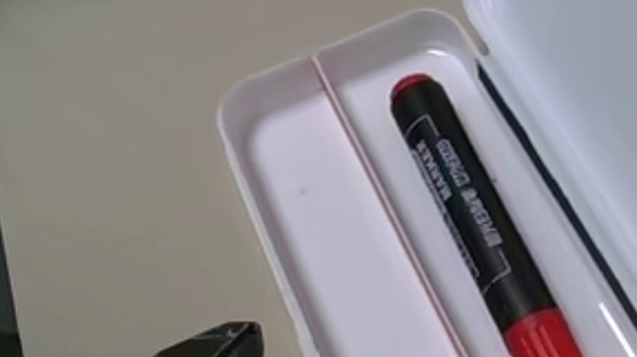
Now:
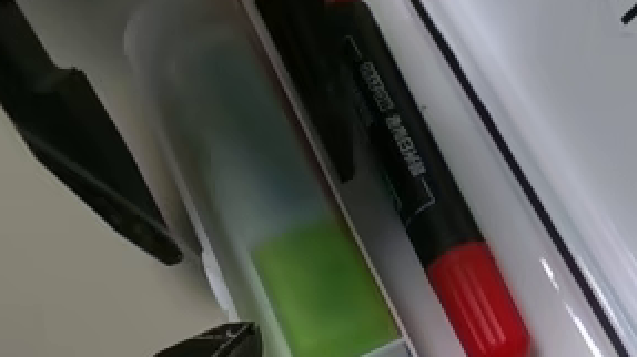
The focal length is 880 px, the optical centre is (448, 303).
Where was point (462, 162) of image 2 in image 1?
[534, 233]
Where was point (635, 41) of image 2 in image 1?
out of view
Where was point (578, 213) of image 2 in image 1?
out of view
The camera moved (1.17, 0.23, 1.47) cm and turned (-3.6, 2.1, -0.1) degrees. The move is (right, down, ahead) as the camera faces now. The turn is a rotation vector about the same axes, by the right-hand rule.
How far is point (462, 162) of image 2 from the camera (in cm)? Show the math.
Match in image 1: (534, 233)
Lens distortion: small
Corrected for the turn = (534, 233) rotated by (3.6, -2.1, 0.1) degrees = (502, 177)
Shift in x = 502 - 462 = 40 px
Pixels from centre = 502 - 448 = 54 px
Depth = (focal length · move right - pixels from centre · move ahead) / shift = (880 · 1.17 - 54 · 1.47) / 40 = (1029.6 - 79.38) / 40 = 950.22 / 40 = 23.8 cm
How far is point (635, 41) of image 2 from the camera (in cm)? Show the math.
Match in image 1: out of view, so can't triangulate
Estimated depth ≈ 20.6 cm
